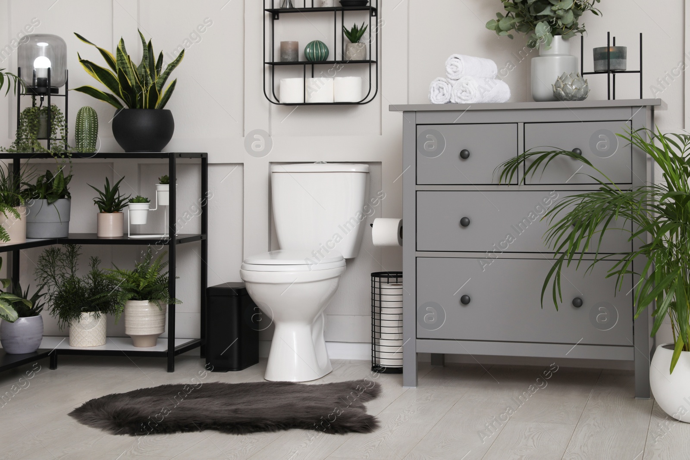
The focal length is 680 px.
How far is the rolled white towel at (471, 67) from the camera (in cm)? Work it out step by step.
Edges: (445, 67), (497, 67)
Real size ≈ 18.3 cm
Apparent size = 497 − 445 = 52 px
Depth = focal length × real size / apparent size = 680 × 18.3 / 52 = 239.3 cm
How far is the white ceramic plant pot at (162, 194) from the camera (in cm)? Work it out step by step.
Edges: (162, 184), (162, 205)
Real size ≈ 8.9 cm
Apparent size = 205 − 184 = 21 px
Depth = focal length × real size / apparent size = 680 × 8.9 / 21 = 288.2 cm
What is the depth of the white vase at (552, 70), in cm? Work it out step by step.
Edges: (554, 36), (554, 100)
Real size ≈ 23.6 cm
Apparent size = 100 − 36 = 64 px
Depth = focal length × real size / apparent size = 680 × 23.6 / 64 = 250.8 cm
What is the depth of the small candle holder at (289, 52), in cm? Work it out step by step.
Edges: (289, 40), (289, 61)
Real size ≈ 8.8 cm
Apparent size = 61 − 40 = 21 px
Depth = focal length × real size / apparent size = 680 × 8.8 / 21 = 285.0 cm
